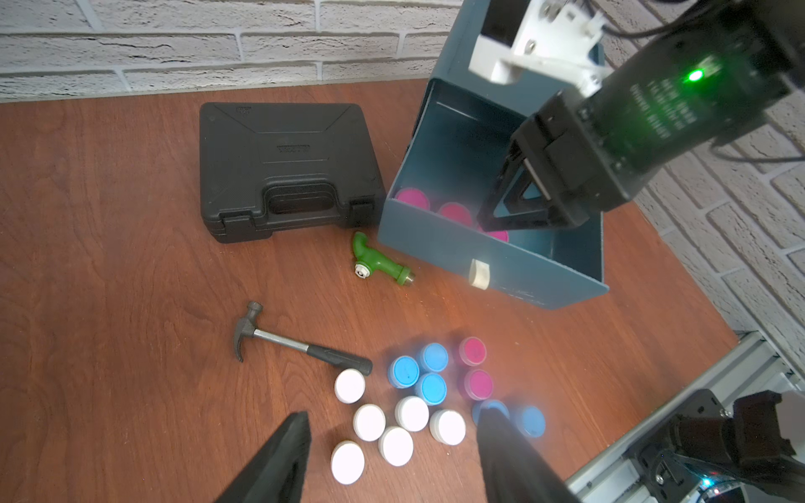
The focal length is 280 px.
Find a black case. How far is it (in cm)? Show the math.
Location: (289, 163)
Endpoints: (200, 172), (379, 172)
Span in pixels = 379 − 200 = 179 px
Physical span ≈ 22.7 cm
Depth = focal length × physical span ÷ span in pixels = 280 × 22.7 ÷ 179 = 35.5 cm
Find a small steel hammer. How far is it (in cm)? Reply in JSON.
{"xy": [339, 359], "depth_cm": 34.8}
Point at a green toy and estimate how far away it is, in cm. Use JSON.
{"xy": [373, 260], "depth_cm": 39.7}
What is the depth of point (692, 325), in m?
0.506
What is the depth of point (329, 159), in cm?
39.8
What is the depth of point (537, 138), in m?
0.203
